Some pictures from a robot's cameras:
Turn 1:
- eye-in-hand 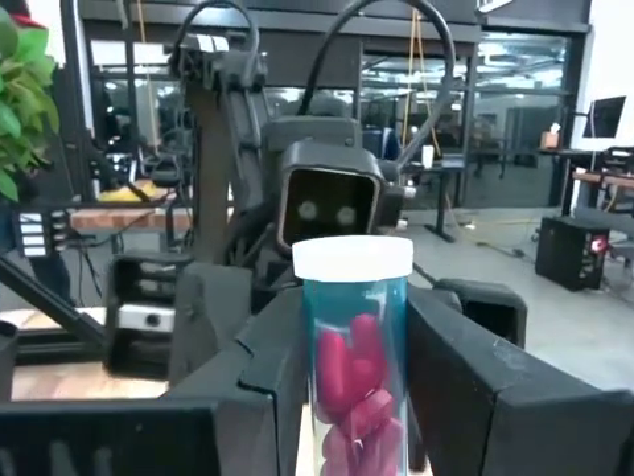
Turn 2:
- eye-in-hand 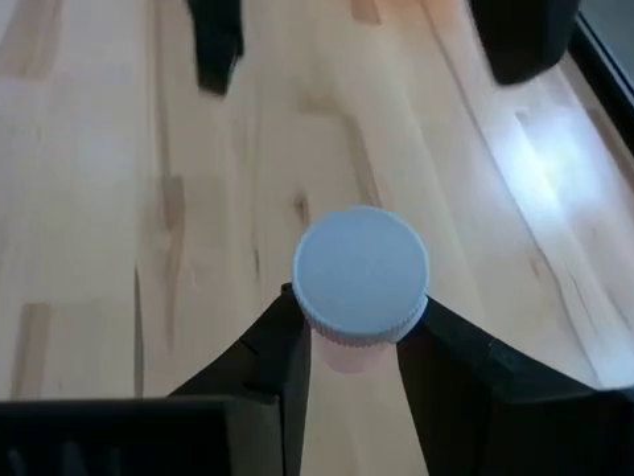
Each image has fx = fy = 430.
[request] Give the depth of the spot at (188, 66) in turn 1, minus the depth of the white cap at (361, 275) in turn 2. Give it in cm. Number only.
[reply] 34
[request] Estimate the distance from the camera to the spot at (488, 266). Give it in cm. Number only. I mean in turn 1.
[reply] 363
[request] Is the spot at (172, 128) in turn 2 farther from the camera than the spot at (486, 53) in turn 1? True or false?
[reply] false
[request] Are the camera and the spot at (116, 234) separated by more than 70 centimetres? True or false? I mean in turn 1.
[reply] true
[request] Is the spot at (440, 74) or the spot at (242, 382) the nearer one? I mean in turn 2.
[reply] spot at (242, 382)
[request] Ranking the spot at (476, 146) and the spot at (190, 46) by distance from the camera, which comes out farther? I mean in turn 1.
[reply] spot at (476, 146)
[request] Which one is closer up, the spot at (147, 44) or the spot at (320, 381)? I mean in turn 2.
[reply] spot at (320, 381)
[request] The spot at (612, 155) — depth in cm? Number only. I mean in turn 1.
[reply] 337
